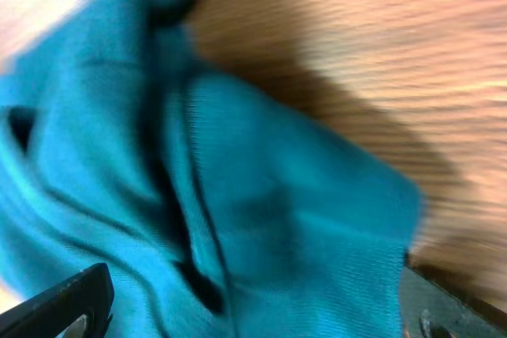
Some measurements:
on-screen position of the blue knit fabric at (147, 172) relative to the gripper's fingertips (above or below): above
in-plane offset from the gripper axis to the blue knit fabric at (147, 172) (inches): left: 1.4 / up: 1.2
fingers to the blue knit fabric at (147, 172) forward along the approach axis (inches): 0.6
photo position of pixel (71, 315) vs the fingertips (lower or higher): lower
